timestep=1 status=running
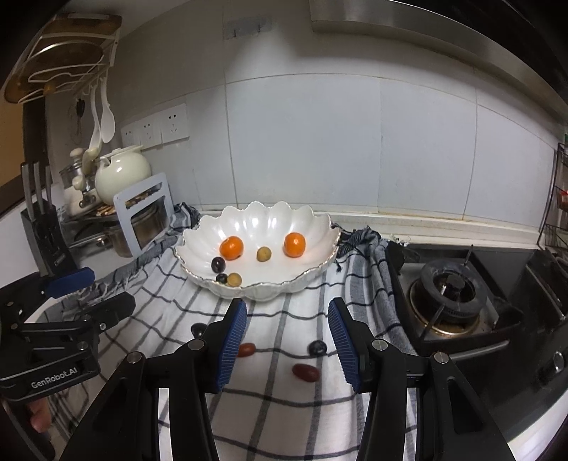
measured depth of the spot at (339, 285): 34.3 cm
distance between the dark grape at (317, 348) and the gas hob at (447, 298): 19.6 cm
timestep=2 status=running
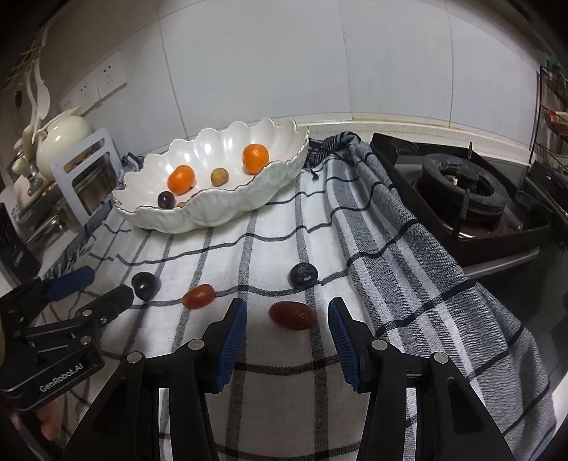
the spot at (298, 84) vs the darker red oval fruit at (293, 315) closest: the darker red oval fruit at (293, 315)
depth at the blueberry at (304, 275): 16.7 cm
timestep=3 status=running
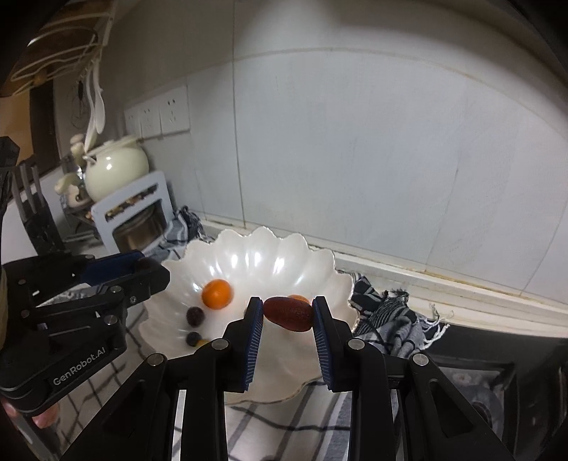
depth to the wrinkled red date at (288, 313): 11.8 cm
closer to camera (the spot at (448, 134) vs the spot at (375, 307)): the spot at (448, 134)
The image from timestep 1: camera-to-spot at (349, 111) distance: 37.5 cm
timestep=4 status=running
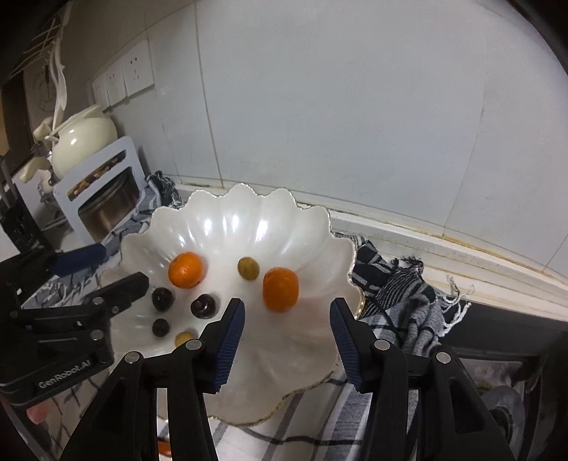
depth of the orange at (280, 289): 20.8 cm
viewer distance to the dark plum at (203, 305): 21.5 cm
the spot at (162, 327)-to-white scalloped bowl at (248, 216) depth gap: 9.4 cm
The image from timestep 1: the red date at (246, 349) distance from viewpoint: 23.7 cm
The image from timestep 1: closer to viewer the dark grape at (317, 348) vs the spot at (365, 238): the dark grape at (317, 348)
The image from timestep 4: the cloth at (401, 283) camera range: 21.2 cm
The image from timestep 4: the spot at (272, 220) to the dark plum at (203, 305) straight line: 13.9 cm
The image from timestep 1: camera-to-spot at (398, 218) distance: 46.3 cm
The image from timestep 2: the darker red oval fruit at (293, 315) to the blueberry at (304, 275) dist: 3.4 cm
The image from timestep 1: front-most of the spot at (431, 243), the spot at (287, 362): the spot at (287, 362)
